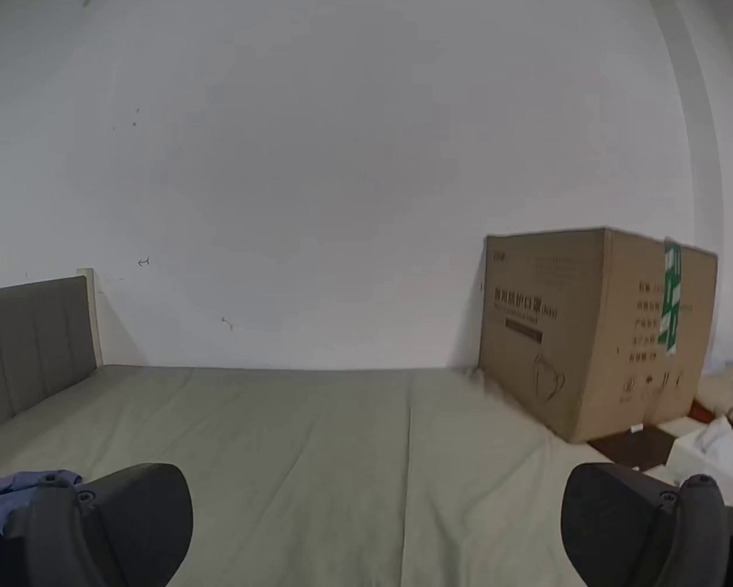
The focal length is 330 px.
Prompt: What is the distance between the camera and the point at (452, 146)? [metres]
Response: 1.099

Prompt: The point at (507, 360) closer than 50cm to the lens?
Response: No

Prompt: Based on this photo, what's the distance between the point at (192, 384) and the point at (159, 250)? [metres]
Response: 0.500

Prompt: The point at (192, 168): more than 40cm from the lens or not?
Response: Yes

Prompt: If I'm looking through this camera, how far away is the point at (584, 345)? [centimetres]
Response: 61.6

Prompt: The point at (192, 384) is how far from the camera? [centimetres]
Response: 93.2

